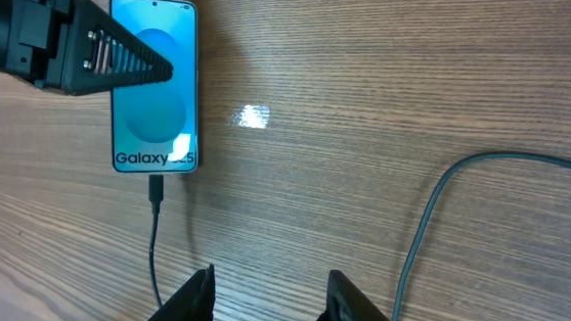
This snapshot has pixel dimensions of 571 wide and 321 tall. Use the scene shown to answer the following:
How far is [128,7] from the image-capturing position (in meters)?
0.258

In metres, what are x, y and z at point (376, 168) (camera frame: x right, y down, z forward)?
(0.063, 0.005, 0.237)

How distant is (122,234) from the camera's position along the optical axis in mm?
337

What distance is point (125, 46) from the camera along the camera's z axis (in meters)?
0.241

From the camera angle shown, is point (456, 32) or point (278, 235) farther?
point (278, 235)

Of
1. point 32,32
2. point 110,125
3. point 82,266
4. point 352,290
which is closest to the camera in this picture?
point 352,290

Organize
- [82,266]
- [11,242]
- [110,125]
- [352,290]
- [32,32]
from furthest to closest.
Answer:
1. [11,242]
2. [82,266]
3. [110,125]
4. [32,32]
5. [352,290]

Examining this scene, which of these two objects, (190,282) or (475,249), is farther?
(475,249)

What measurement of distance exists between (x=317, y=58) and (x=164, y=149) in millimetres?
150

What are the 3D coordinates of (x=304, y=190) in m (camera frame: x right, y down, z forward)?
(0.014, 0.023, 0.258)

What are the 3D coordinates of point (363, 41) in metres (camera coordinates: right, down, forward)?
(0.055, -0.084, 0.236)

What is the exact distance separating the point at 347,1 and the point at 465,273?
201mm

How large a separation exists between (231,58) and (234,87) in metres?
0.024

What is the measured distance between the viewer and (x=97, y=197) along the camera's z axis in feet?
1.144

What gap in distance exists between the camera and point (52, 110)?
0.372 meters

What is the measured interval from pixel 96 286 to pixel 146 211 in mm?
122

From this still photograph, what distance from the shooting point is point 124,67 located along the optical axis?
0.799ft

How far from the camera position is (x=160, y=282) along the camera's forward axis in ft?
1.048

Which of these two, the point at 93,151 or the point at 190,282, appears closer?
the point at 190,282

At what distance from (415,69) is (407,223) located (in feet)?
0.341

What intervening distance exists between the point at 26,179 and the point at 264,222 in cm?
33.6

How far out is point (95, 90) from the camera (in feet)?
0.781

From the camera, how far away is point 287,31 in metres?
0.257
